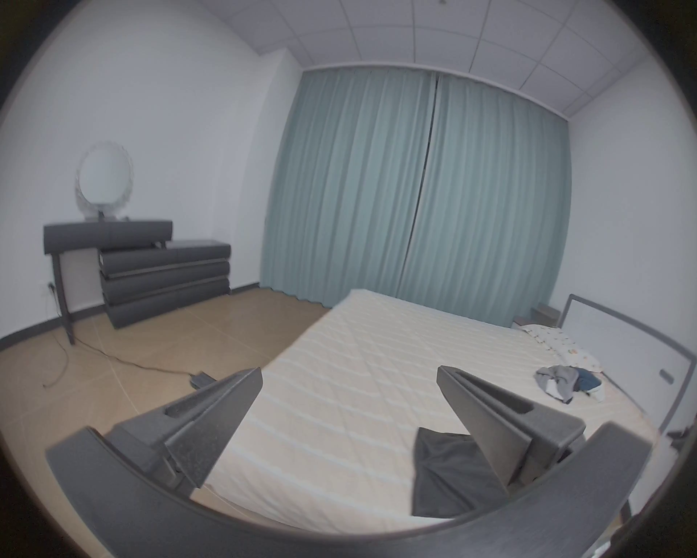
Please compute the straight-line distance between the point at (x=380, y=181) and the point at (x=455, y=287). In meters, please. 1.24
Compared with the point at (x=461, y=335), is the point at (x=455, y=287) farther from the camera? Yes
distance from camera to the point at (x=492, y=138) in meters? 1.29
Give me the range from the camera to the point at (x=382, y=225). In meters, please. 1.74
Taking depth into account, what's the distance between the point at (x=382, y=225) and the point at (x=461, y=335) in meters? 1.18
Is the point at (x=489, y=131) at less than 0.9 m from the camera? No
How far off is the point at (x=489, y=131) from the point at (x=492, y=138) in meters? 0.08
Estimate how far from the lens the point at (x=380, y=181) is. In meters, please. 1.67
